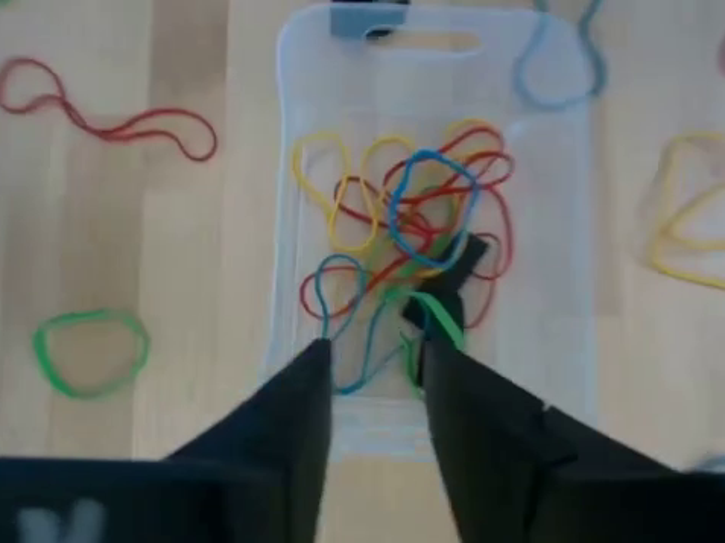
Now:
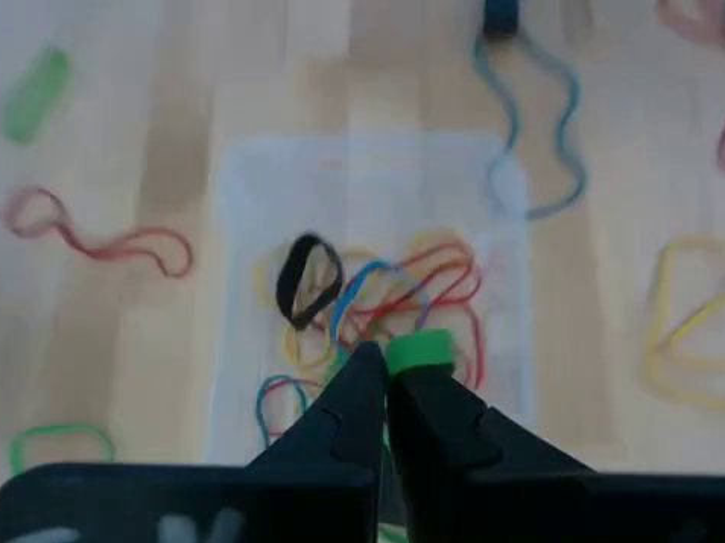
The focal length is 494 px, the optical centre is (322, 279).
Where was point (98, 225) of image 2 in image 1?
[104, 104]
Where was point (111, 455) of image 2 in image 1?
[146, 341]
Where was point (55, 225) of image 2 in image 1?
[54, 101]
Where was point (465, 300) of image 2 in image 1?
[495, 187]
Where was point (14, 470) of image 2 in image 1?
[39, 359]
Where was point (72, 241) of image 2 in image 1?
[76, 119]
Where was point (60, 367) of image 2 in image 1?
[78, 254]
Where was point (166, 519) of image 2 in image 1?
on the gripper
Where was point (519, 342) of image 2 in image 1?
[542, 227]
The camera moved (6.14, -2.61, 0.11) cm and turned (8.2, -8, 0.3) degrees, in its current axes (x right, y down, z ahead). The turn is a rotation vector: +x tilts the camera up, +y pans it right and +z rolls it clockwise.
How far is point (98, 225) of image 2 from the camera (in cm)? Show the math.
Same point in image 1: (104, 104)
Lens distortion: small
With the camera's turn undone = (104, 104) rotated by (-8.2, 8, -0.3) degrees = (188, 188)
Parallax in x = 188 − 98 = 90 px
Pixels from centre = 188 − 322 = -134 px
Depth = (focal length × move right − pixels from centre × move ahead) ÷ parallax = (494 × 6.14 − (-134) × 0.11) ÷ 90 = (3033.16 − (-14.74)) ÷ 90 = 3047.9 ÷ 90 = 33.9 cm
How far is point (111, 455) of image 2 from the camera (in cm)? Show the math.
Same point in image 1: (146, 341)
Lens distortion: small
With the camera's turn undone = (146, 341) rotated by (-8.2, 8, -0.3) degrees = (217, 412)
Parallax in x = 217 − 111 = 106 px
Pixels from centre = 217 − 322 = -105 px
Depth = (focal length × move right − pixels from centre × move ahead) ÷ parallax = (494 × 6.14 − (-105) × 0.11) ÷ 106 = (3033.16 − (-11.55)) ÷ 106 = 3044.71 ÷ 106 = 28.7 cm
